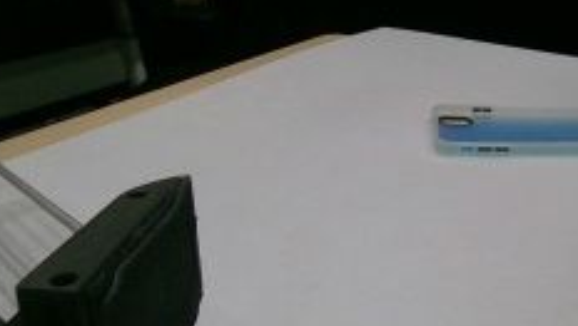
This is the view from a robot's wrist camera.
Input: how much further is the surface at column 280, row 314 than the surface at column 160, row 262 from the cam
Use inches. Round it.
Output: 7 in
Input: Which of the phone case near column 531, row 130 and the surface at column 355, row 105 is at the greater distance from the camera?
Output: The surface at column 355, row 105
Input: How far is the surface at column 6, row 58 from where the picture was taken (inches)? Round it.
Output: 74 in
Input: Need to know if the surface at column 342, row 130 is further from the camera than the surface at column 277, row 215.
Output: Yes
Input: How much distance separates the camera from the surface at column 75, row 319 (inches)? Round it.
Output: 3 in
